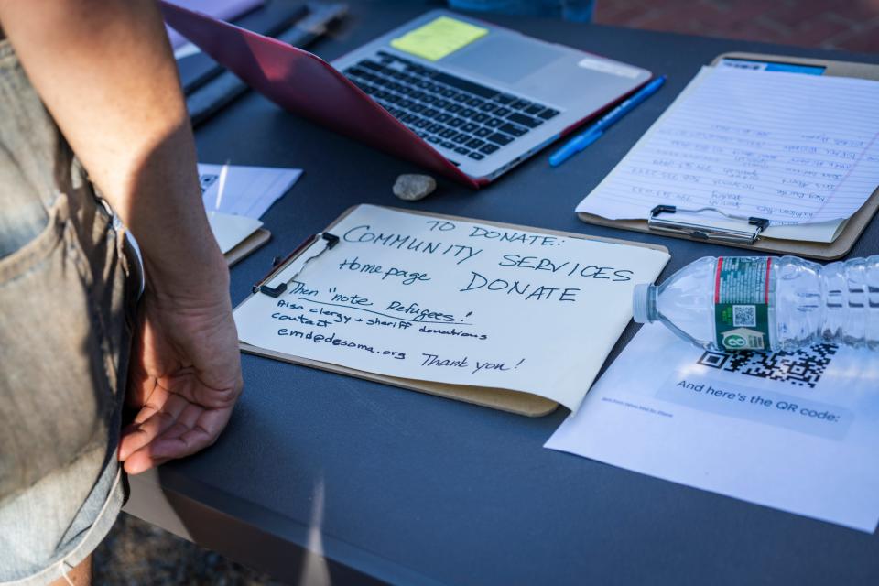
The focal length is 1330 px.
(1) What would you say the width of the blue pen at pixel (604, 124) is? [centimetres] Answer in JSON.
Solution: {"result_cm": 0.9}
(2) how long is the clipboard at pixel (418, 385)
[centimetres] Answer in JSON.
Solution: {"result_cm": 31.8}
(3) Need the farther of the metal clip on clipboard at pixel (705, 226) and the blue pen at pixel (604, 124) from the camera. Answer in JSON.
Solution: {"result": "blue pen"}
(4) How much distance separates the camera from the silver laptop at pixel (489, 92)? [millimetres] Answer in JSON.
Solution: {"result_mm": 1319}
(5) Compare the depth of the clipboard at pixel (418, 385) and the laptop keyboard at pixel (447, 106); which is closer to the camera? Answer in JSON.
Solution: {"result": "clipboard"}
